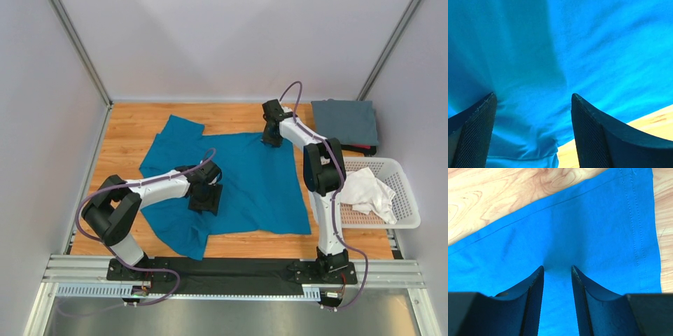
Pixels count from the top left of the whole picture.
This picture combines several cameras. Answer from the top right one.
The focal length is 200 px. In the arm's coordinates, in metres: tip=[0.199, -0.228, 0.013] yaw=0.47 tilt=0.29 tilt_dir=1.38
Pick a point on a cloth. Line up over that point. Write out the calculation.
Cloth: at (520, 23)
Going straight down, the gripper lands at: (531, 94)
Error right in the image: about -0.006 m
Error up in the image: about 0.058 m
Image right, in the arm's axes = (cos(yaw), sin(yaw)) = (cos(0.47), sin(0.47)) = (0.892, 0.453)
Image up, in the arm's axes = (-sin(yaw), cos(yaw)) = (-0.453, 0.892)
Move = error right * image right + error up * image up = -0.006 * (0.892, 0.453) + 0.058 * (-0.453, 0.892) = (-0.032, 0.049) m
Goal = tip + move = (0.199, -0.228) + (-0.032, 0.049) = (0.167, -0.179) m
Distance to move = sqrt((-0.032)^2 + 0.049^2) = 0.059 m
Lined up before moving (within 0.02 m)? 0.059 >= 0.02, so no
